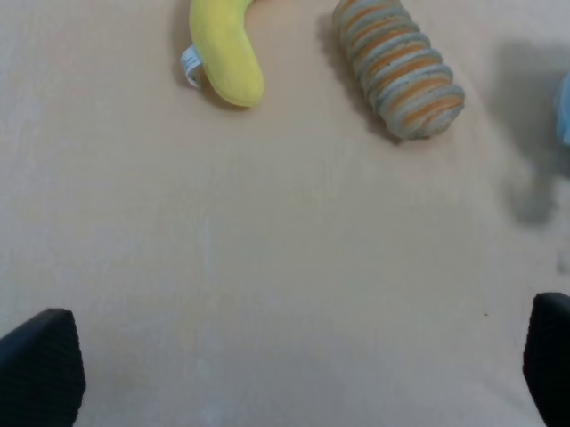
[INFO] axial distance tip to the banana at (232, 70) (cm): 33
[INFO] lateral correction for the banana at (232, 70): left
